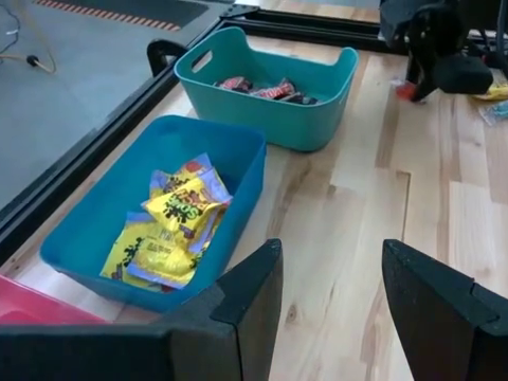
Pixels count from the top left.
Horizontally in the image, which side of the gripper is the teal plastic bin at pixel (297, 126) on?
Left.
Judging by the photo, are the gripper fingertips left of the yellow square packet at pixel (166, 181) or right of it?
Right.
